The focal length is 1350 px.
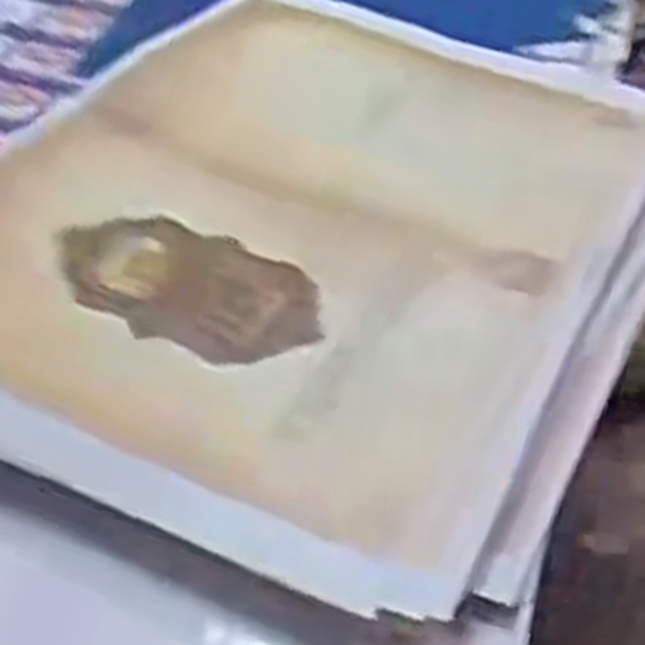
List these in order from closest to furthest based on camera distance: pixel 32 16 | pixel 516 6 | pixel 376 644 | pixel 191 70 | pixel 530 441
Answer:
pixel 376 644, pixel 530 441, pixel 191 70, pixel 32 16, pixel 516 6

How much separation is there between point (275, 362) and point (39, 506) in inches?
5.05

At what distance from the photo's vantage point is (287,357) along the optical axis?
0.647 metres

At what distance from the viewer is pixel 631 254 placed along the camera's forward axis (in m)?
0.737

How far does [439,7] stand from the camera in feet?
5.158

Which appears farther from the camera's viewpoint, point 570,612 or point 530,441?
point 570,612

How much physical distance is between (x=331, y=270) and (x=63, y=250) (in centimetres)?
13.6

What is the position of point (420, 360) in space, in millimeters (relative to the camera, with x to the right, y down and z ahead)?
(47, 18, 651)

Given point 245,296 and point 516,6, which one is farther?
point 516,6

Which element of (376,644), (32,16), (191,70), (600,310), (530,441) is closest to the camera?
(376,644)

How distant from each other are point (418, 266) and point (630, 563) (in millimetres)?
1112

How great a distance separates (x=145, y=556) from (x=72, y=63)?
0.445 metres

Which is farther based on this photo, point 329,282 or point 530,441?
point 329,282

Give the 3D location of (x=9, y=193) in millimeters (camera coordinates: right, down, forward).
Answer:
(-166, -69, 720)

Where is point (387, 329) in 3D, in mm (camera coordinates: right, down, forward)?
(32, 3, 666)

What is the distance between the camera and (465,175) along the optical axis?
0.861m

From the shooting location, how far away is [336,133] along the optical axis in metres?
0.844

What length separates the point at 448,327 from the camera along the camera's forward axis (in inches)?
26.46

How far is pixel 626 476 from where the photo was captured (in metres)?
1.711

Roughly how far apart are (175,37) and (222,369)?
0.981 feet

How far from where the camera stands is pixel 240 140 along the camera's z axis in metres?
0.816

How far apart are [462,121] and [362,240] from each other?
201 millimetres

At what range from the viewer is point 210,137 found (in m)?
0.813
